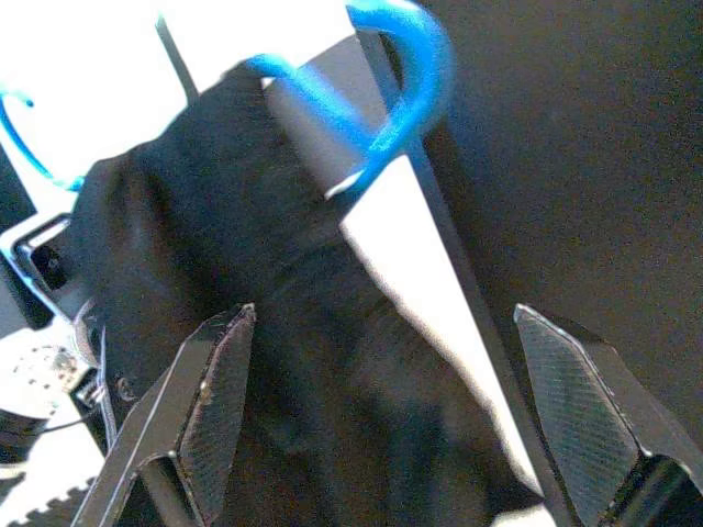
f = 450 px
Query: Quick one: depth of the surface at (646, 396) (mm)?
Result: Looks like 73 mm.
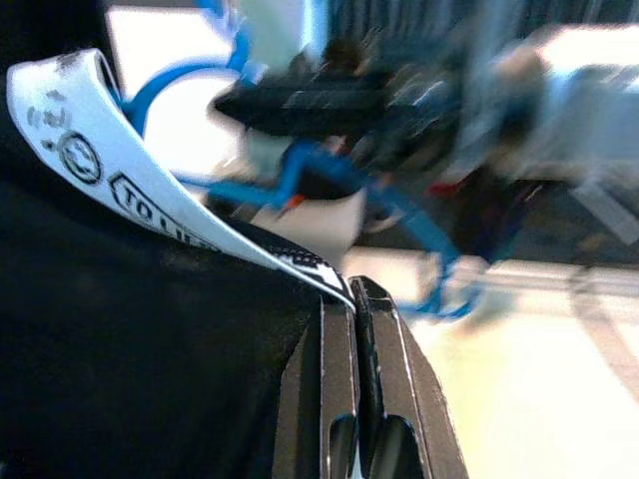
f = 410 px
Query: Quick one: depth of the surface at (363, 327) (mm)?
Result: Looks like 82 mm.
